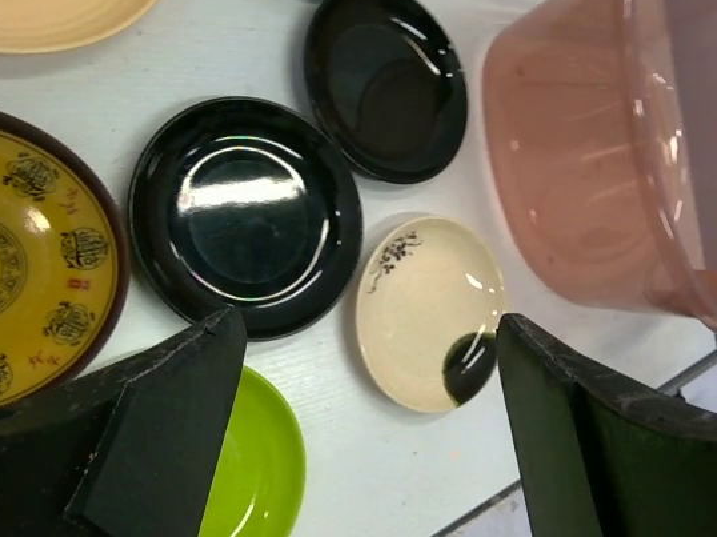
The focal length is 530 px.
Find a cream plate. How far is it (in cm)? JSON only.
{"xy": [416, 320], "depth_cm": 41.2}
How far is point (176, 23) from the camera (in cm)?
31.7
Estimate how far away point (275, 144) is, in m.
0.339
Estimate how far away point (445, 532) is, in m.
0.418
